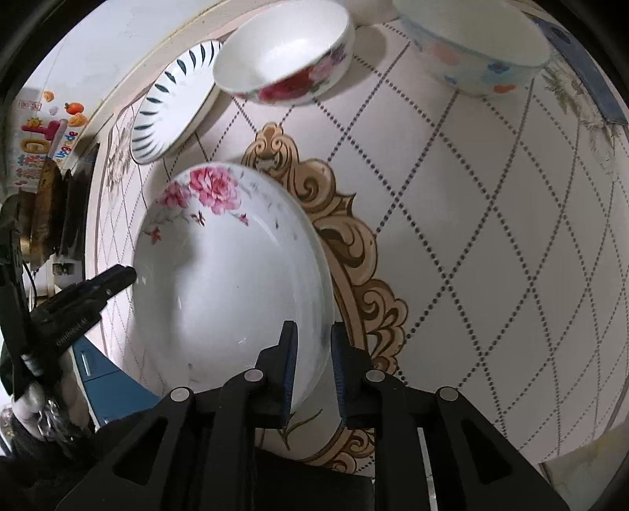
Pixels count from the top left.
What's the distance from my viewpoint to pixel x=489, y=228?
That's 13 cm.
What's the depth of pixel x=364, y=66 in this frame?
Maybe 15 cm.
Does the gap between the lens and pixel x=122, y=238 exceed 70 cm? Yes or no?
no
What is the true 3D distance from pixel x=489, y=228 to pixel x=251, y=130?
About 21 cm, straight-line.
